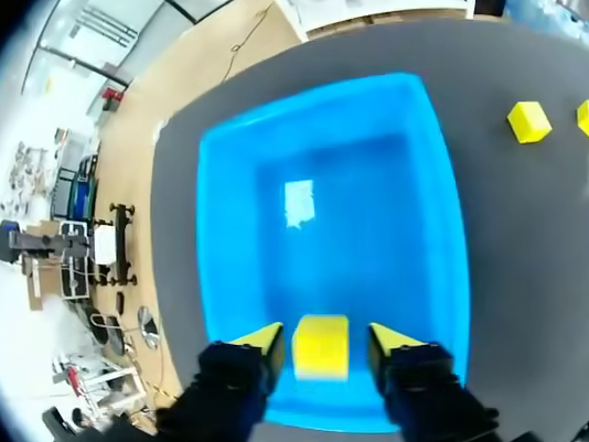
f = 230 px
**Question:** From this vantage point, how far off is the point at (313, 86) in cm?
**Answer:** Somewhere near 22.1 centimeters.

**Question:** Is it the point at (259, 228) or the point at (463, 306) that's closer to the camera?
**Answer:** The closer one is the point at (463, 306).

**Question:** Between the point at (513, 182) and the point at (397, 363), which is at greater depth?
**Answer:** That would be the point at (513, 182).

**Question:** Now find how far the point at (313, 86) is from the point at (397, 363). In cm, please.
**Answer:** Roughly 25.2 centimeters.

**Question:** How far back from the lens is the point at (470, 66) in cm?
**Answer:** 15.4 centimeters from the camera.

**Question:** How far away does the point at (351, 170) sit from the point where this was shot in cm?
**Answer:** Depth: 19.0 centimeters.

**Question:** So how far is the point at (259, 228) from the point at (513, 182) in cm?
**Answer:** About 24.0 centimeters apart.

